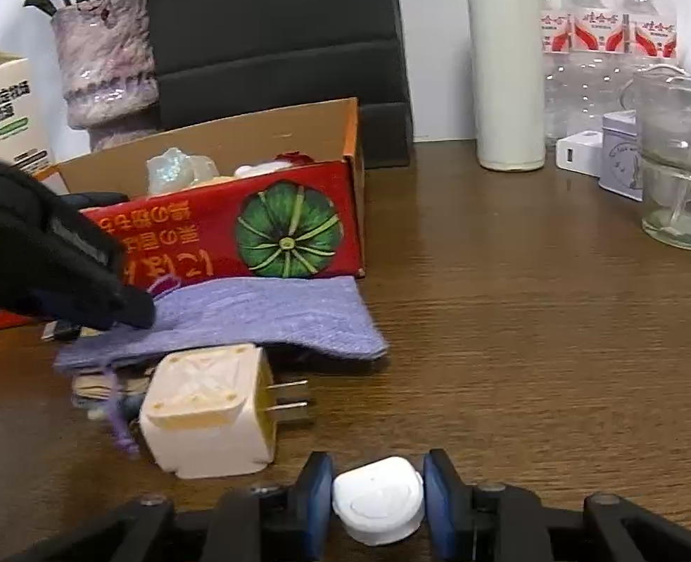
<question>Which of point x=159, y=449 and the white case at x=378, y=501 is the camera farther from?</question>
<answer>point x=159, y=449</answer>
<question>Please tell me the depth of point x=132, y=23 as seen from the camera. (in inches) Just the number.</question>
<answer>19.2</answer>
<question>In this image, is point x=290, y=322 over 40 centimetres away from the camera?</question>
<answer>No.</answer>
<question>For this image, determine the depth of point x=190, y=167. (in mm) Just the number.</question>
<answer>409</answer>
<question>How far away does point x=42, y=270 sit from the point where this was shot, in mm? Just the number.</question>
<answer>155</answer>
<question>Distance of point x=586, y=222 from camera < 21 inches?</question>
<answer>Yes.</answer>
